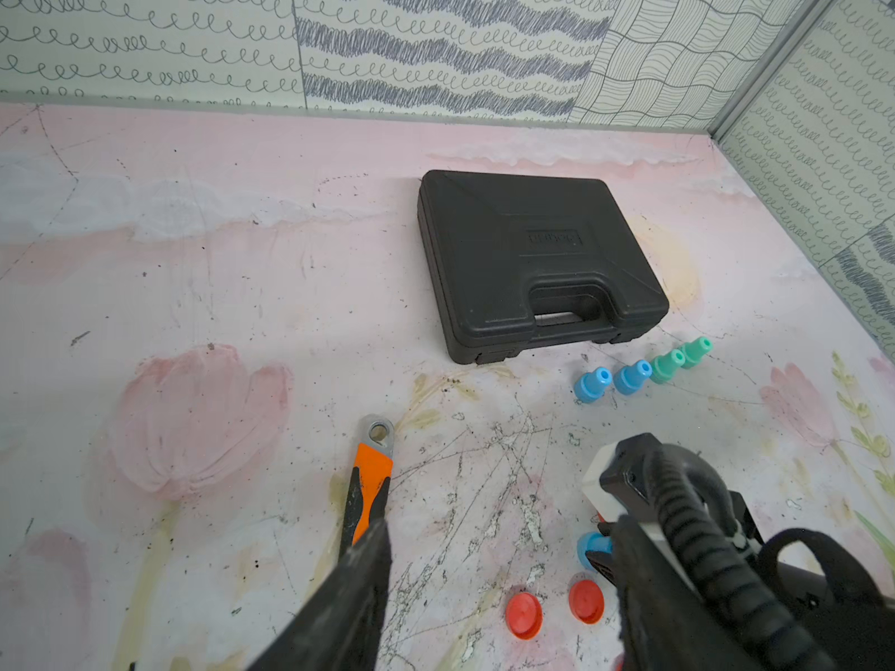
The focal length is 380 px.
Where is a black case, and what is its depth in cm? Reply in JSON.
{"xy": [530, 243], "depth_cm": 37.0}
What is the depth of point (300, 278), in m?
0.352
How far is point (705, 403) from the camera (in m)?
0.424
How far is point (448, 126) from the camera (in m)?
0.532
